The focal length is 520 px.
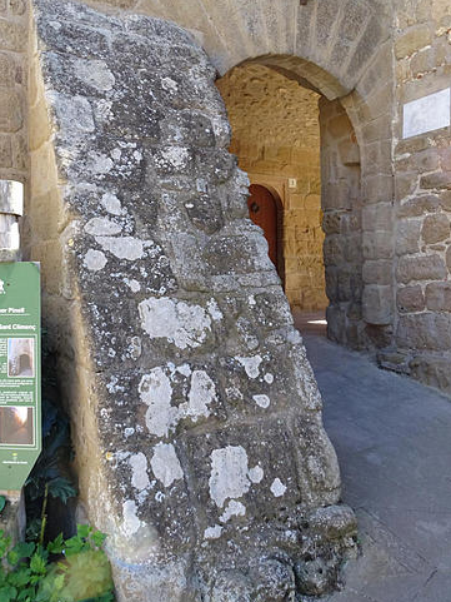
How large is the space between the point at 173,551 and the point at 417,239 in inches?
118

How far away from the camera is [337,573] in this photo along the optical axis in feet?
5.93

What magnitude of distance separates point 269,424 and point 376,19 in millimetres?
3422

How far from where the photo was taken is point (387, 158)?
13.1ft

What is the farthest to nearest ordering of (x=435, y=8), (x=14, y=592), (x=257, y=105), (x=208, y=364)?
(x=257, y=105), (x=435, y=8), (x=208, y=364), (x=14, y=592)

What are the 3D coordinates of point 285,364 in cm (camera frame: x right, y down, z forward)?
(23, 25, 204)

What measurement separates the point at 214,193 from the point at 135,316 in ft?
2.40

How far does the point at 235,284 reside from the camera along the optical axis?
2.09m

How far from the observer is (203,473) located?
173cm

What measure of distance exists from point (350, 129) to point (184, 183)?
267cm

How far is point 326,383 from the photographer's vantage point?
12.5 ft

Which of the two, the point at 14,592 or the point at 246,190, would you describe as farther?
the point at 246,190

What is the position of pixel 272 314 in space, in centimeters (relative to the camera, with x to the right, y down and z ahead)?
(19, 5, 211)

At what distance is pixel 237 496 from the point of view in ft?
5.74

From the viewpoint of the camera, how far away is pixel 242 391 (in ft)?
6.26

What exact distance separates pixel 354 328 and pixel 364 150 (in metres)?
1.49

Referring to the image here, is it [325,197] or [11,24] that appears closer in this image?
[11,24]

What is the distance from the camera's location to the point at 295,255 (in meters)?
8.77

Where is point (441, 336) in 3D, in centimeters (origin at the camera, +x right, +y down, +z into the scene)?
(152, 24, 367)

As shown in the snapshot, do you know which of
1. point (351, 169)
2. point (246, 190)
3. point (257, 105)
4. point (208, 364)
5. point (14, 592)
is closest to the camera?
point (14, 592)

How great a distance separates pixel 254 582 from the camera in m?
1.63

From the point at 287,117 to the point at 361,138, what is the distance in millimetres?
3596

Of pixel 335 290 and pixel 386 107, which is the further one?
pixel 335 290
